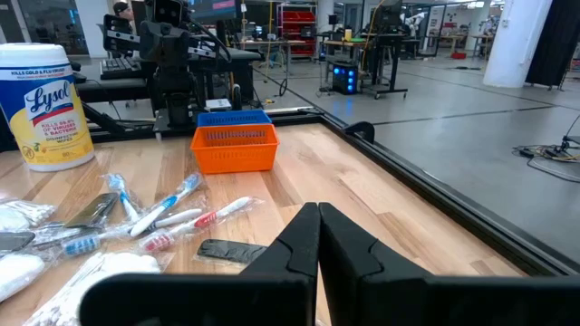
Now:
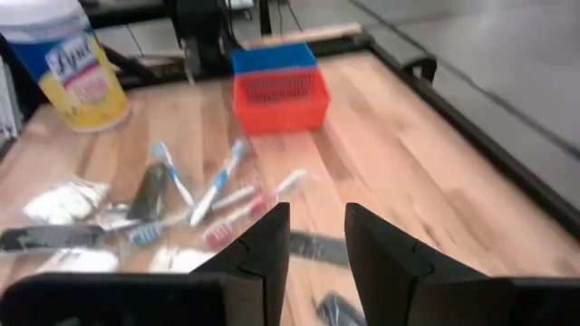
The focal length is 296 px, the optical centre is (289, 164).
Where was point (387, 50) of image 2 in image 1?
[334, 121]
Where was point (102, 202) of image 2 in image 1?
[42, 220]
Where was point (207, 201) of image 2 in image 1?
[152, 218]
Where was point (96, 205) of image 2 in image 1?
[34, 222]
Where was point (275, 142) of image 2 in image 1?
[227, 179]
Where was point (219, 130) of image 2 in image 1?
[177, 171]
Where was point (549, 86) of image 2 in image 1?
[491, 180]
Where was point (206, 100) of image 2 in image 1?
[169, 151]
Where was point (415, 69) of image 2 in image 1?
[357, 133]
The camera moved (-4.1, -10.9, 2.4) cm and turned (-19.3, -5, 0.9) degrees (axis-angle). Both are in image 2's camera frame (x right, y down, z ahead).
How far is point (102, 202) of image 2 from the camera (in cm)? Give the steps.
In image 1: (42, 220)
Lens distortion: small
Without the rotation = (42, 220) rotated by (19.3, 5, -0.9) degrees = (85, 122)
Parallax in y = 122 − 202 = -80 px
Pixels from centre = 122 − 164 = -42 px
Depth = (focal length × move down − pixels from centre × move ahead) / parallax = (296 × (-10.9) − (-42) × 2.4) / (-80) = (-3226.4 − (-100.8)) / (-80) = -3125.6 / (-80) = 39.1 cm
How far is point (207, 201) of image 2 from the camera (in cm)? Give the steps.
In image 1: (152, 218)
Lens distortion: small
Without the rotation = (152, 218) rotated by (19.3, 5, -0.9) degrees = (183, 119)
Parallax in y = 119 − 201 = -82 px
Pixels from centre = 119 − 164 = -45 px
Depth = (focal length × move down − pixels from centre × move ahead) / parallax = (296 × (-10.9) − (-45) × 2.4) / (-82) = (-3226.4 − (-108)) / (-82) = -3118.4 / (-82) = 38.0 cm
